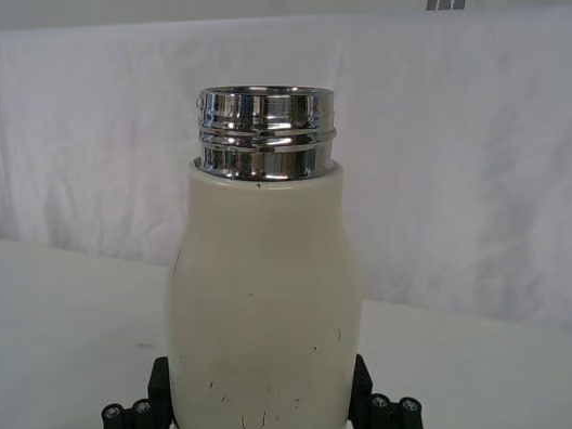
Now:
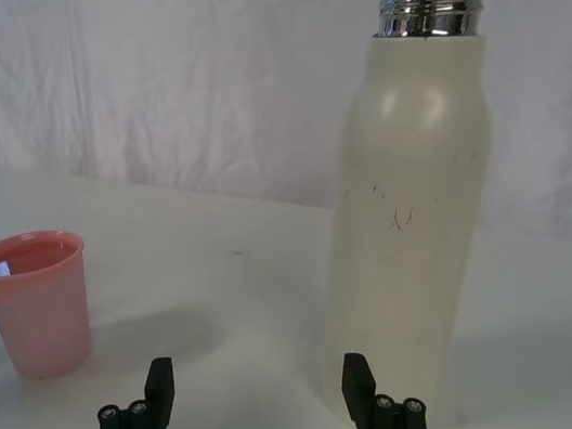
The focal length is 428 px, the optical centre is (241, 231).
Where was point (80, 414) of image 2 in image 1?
out of view
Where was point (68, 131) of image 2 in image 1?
out of view
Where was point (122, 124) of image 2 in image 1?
[42, 180]
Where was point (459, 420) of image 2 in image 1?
out of view
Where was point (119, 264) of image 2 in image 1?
[8, 365]
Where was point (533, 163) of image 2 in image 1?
[456, 234]
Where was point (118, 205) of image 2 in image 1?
[28, 277]
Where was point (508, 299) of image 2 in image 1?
[424, 405]
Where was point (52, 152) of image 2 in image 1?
out of view
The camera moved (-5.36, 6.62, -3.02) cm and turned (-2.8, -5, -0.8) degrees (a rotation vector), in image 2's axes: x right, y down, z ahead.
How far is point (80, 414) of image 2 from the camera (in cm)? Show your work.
Match in image 1: out of view, so can't triangulate
Depth by eye ≈ 26.1 cm
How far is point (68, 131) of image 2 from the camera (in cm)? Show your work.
Match in image 1: out of view, so can't triangulate
Depth by eye ≈ 78.8 cm
